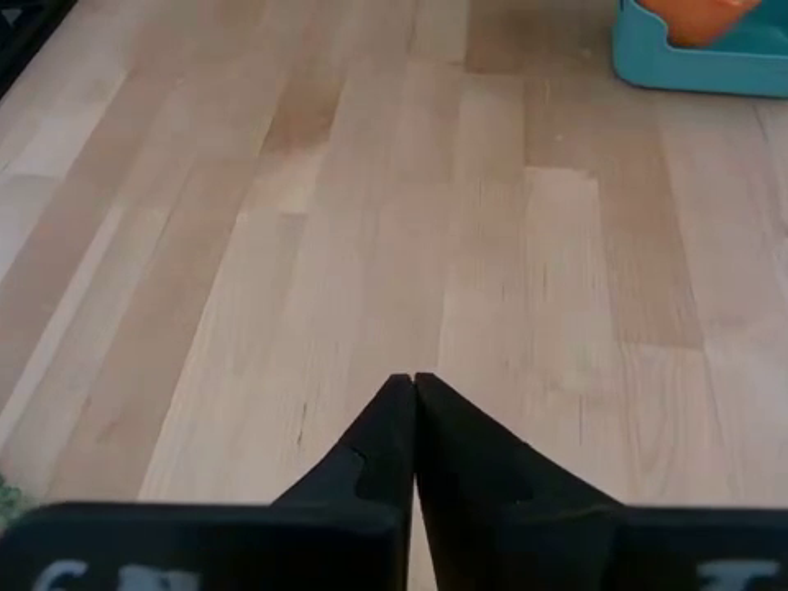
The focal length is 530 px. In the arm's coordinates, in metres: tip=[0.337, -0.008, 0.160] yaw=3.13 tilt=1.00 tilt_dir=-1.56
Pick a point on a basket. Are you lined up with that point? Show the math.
Basket: at (724, 63)
Where the gripper would land, going straight down: (396, 559)
Gap right in the picture ≈ 0.236 m
Gap up in the picture ≈ 0.297 m
Picture right, in the arm's axes = (cos(yaw), sin(yaw)) = (cos(3.13), sin(3.13)) = (-1.000, 0.012)
Picture up, in the arm's axes = (-sin(yaw), cos(yaw)) = (-0.012, -1.000)
Move = gap right × picture right + gap up × picture up = 0.236 × (-1.000, 0.012) + 0.297 × (-0.012, -1.000) = (-0.240, -0.294) m
New position = tip + move = (0.337, -0.008) + (-0.240, -0.294) = (0.097, -0.302) m
Length of the move = √((-0.240)² + (-0.294)²) = 0.380 m
Lined up (within 0.02 m)? 0.380 ≥ 0.02, so no
